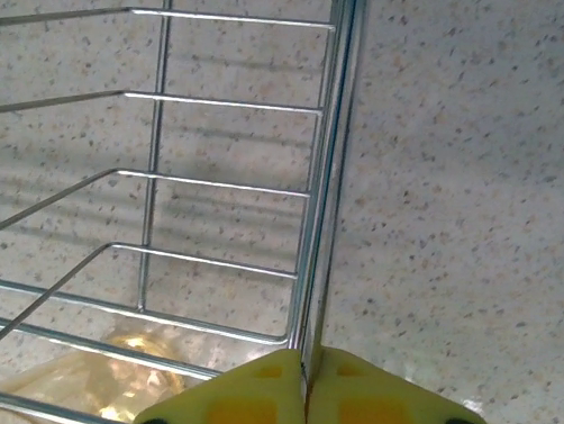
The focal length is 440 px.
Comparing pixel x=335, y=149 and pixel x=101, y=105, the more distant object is pixel x=101, y=105.
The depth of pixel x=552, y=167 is 6.4 inches.
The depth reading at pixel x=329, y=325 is 7.5 inches.
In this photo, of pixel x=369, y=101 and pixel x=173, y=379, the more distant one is pixel x=173, y=379.
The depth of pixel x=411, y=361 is 7.3 inches.
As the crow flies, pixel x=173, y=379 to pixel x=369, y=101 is 6.0 inches.
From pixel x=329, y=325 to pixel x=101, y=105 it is 5.6 inches.
